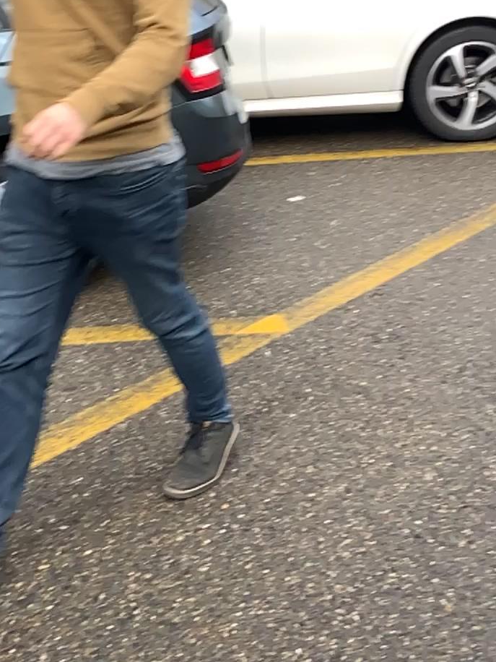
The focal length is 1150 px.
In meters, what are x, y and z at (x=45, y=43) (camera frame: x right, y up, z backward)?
(-0.44, 0.62, -2.45)

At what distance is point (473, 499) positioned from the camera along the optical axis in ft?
9.98

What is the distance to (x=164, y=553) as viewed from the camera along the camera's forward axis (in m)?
2.85

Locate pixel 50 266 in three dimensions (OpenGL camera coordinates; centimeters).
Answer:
(-45, 15, -265)

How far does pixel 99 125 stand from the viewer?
2.39 metres

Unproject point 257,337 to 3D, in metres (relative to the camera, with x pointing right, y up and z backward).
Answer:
(0.03, -0.02, -4.03)

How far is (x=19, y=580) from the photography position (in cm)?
274

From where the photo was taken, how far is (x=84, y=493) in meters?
3.08

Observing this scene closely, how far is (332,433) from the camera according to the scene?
11.1 ft

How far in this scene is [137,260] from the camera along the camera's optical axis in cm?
269

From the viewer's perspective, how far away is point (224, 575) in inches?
109

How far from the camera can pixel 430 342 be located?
395cm
